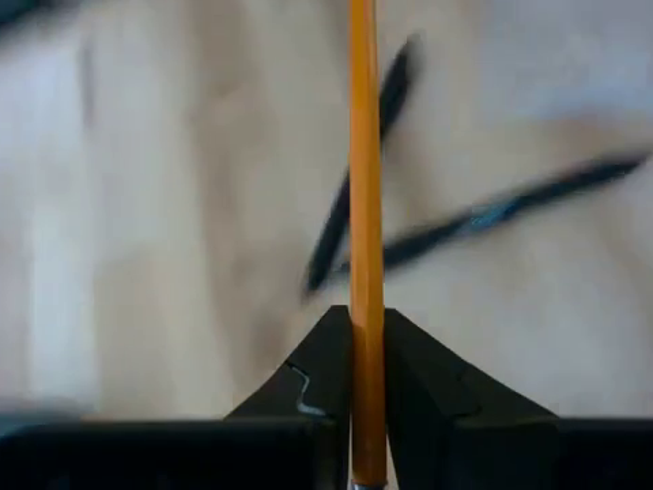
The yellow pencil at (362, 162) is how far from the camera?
10 cm
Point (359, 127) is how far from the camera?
10 cm
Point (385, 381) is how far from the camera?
8 cm
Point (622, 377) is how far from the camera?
17 cm
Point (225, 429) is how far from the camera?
3 cm
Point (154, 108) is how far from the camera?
29 cm
